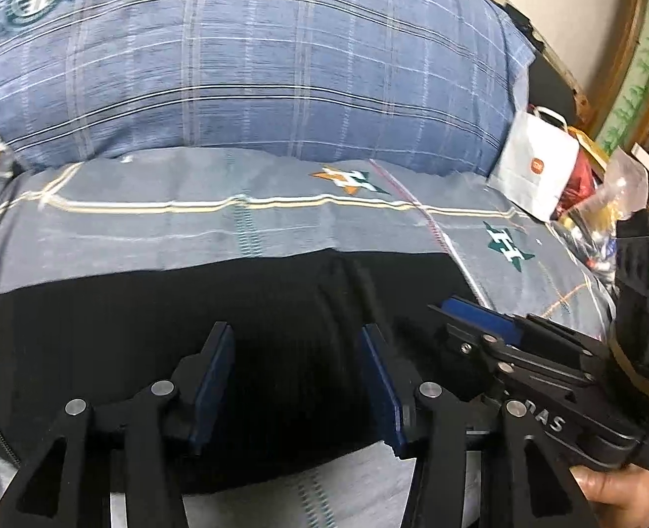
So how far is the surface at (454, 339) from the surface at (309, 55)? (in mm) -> ~402 mm
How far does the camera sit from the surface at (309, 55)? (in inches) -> ~14.0 in
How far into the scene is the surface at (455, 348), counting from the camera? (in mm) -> ~140 mm
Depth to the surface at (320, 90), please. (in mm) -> ~391 mm
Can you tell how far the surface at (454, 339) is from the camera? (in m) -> ~0.141 m
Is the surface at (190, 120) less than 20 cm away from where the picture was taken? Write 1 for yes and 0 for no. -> 0
